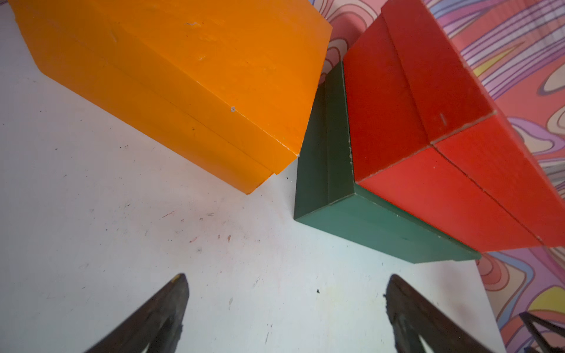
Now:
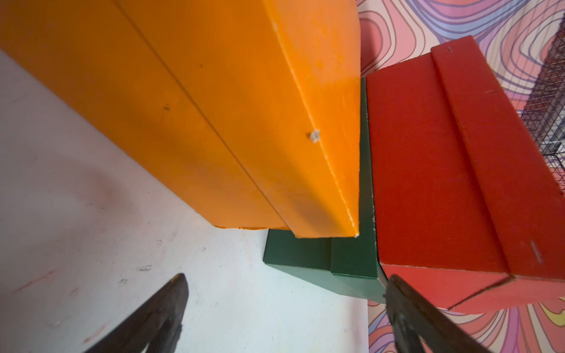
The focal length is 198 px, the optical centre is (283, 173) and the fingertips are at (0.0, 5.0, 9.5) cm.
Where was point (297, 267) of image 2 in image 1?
[312, 213]
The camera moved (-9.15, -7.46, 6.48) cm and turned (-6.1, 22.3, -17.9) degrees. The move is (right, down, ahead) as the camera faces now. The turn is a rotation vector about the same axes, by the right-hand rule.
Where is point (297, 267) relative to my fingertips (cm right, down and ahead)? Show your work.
Match in image 1: (312, 213)
Lens distortion: small
With the camera's turn undone = (312, 213) rotated by (6.1, -22.3, 17.9) degrees = (224, 187)
Parallax in y = 187 - 267 = -80 px
Pixels from centre = 187 - 173 = 14 px
Depth = (focal length * move down - pixels from centre * move ahead) / parallax = (198 * (-7.46) - 14 * 6.48) / (-80) = (-1477.08 - 90.72) / (-80) = -1567.8 / (-80) = 19.6 cm
Right of the camera ≈ 1.4 cm
Down from the camera ≈ 8.7 cm
Offset = (right, down, depth) - fingertips = (1.4, 8.7, 19.6) - (0.0, 5.0, 9.5) = (1.4, 3.7, 10.1) cm
Would closing now pinch that exact spot? no
